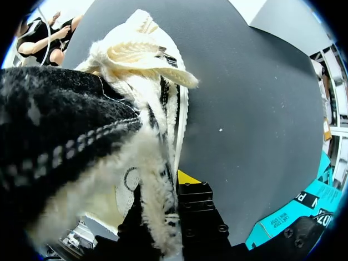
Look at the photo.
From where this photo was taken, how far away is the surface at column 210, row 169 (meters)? That's 0.130 meters.
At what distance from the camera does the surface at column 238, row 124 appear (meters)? The camera is 0.126 meters from the surface at column 238, row 124.
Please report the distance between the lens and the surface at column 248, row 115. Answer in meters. Its depth is about 0.125 meters.
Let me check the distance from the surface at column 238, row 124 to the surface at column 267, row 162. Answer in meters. Close to 0.079 meters.
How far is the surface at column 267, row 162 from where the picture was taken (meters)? Roughly 0.127 meters.
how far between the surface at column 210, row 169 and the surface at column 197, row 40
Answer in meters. 0.168 meters
